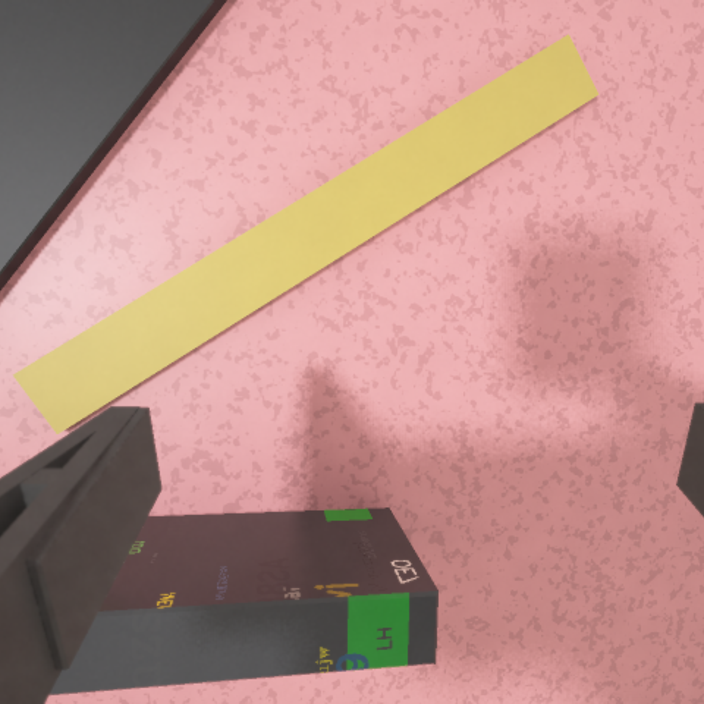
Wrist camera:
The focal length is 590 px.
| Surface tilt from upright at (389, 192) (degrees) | 90 degrees |
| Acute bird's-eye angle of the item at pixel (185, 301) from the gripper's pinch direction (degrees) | 32 degrees |
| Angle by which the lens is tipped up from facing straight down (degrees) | 10 degrees |
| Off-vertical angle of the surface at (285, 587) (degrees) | 0 degrees |
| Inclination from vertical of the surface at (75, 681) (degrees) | 90 degrees |
